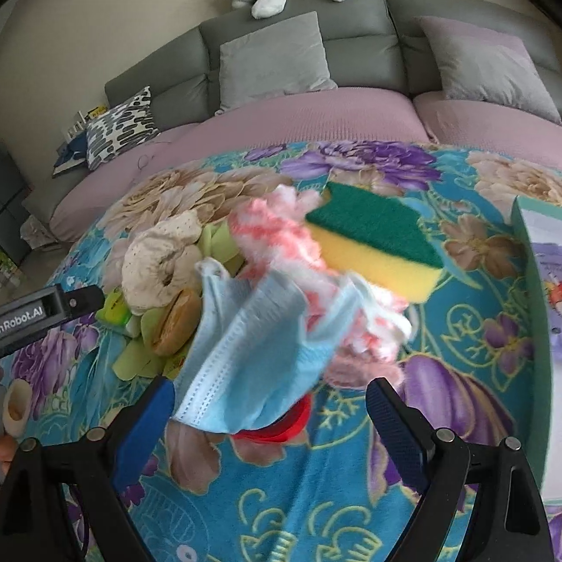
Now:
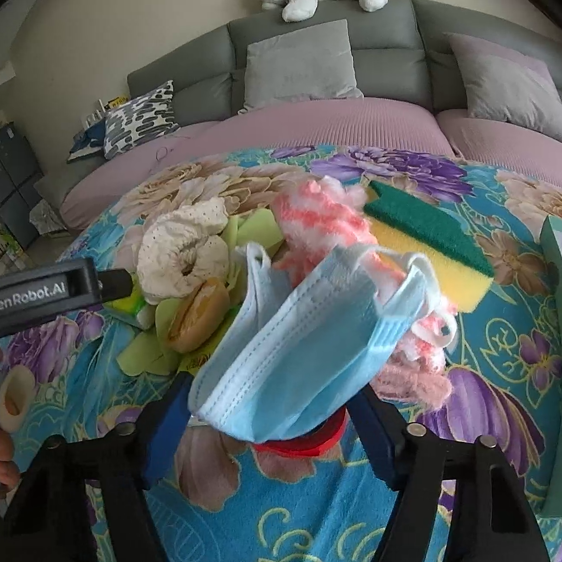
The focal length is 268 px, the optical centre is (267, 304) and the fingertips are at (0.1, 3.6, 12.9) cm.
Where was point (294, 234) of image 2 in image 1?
[245, 247]
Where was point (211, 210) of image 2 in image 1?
[184, 223]
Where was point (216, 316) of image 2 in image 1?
[190, 323]
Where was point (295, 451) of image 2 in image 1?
[265, 438]
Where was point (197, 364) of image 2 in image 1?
[178, 365]
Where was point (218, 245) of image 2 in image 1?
[193, 255]
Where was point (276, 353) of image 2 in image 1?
[233, 362]
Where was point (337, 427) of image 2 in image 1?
[298, 415]
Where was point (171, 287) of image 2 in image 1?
[153, 298]
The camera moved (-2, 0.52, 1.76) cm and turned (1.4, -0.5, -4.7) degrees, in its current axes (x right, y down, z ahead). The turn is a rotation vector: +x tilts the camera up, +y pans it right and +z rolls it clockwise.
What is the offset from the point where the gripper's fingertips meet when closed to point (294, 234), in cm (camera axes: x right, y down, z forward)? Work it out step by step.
Match in image 1: (245, 247)
Lens distortion: small
With the camera's turn undone = (245, 247) rotated by (-1.4, 0.5, 4.7) degrees = (252, 252)
Disparity in x = 252 - 294 = -42 px
Pixels from centre = 252 - 267 = -15 px
Depth = (focal length × move right - pixels from centre × move ahead) / disparity = (268 × (-2) - (-15) × 1.76) / (-42) = (-536 - (-26.4)) / (-42) = -509.6 / (-42) = 12.1 cm
Right of the camera = (x - centre x) × depth / focal length = (294 - 267) × 12.1 / 268 = 1.2 cm
Down from the camera = (y - centre y) × depth / focal length = (234 - 304) × 12.1 / 268 = -3.2 cm
Offset = (right, down, depth) - fingertips = (1.2, -3.2, 12.1) - (0.1, 3.6, 12.9) = (1.1, -6.8, -0.8) cm
Between the fingers? no
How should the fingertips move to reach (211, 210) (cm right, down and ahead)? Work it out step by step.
Match in image 1: (184, 223)
Lens distortion: too large to triangulate
Depth by eye ≈ 20.5 cm
Right of the camera ≈ -4.5 cm
Down from the camera ≈ -7.7 cm
Offset = (right, down, depth) - fingertips = (-4.5, -7.7, 20.5) - (0.1, 3.6, 12.9) = (-4.6, -11.3, 7.6) cm
Between the fingers? no
